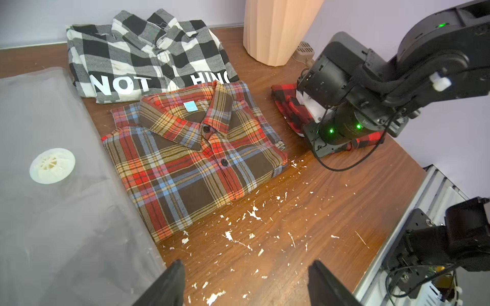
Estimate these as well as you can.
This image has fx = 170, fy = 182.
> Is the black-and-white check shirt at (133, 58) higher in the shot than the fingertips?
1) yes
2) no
1) yes
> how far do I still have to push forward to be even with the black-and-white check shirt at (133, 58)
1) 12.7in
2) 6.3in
1) 12.7in
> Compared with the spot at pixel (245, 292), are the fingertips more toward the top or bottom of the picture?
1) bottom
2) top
2) top
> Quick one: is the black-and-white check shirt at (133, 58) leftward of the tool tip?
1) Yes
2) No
1) Yes
